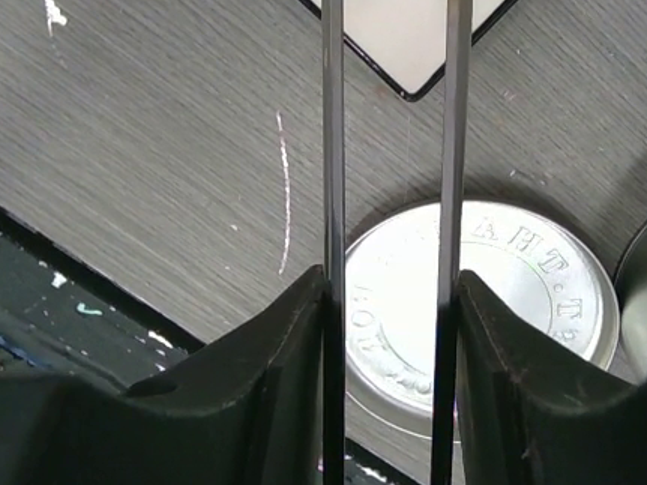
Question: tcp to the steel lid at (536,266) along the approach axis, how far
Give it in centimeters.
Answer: About 7.0 cm, forward only.

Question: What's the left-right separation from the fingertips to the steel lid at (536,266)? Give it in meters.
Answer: Roughly 0.064 m to the right for the steel lid at (536,266).

